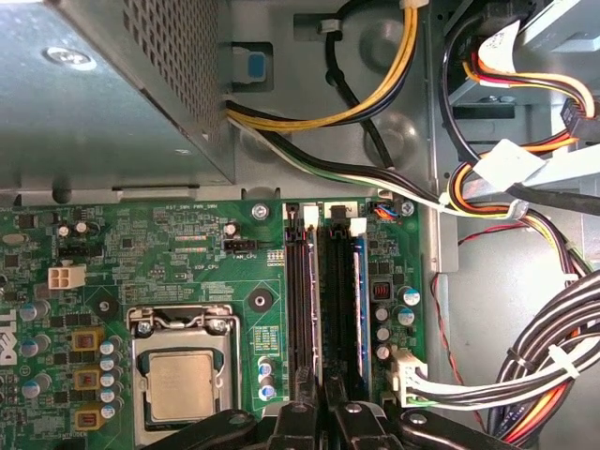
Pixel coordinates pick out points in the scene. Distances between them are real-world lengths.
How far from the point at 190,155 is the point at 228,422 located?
3.18 inches

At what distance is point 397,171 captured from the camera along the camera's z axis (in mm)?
196

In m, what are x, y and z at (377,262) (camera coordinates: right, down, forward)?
(0.039, 0.016, 0.184)

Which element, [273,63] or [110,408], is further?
[273,63]

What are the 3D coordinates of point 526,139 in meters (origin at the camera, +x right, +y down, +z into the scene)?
(0.120, -0.048, 0.194)

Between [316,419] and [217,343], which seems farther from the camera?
[217,343]

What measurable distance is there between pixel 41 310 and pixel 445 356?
0.667 ft

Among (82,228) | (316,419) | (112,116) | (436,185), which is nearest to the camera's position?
(112,116)

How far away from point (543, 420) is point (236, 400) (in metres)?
0.127

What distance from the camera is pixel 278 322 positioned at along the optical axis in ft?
0.599

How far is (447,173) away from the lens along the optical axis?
0.191 m

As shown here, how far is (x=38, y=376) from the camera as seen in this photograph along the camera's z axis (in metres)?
0.176

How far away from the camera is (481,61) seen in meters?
0.137

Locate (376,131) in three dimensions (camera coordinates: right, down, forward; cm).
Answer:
(4.0, -5.1, 19.3)

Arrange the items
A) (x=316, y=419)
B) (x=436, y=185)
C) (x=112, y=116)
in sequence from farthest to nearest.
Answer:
1. (x=436, y=185)
2. (x=316, y=419)
3. (x=112, y=116)

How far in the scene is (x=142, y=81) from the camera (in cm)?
6.8

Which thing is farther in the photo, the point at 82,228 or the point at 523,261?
the point at 523,261

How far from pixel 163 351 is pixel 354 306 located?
0.093 meters

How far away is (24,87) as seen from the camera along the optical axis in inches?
2.49

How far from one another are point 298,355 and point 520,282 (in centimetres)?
12.9

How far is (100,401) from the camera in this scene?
0.175 meters

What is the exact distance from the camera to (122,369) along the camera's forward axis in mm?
175

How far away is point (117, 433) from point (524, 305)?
0.221 metres
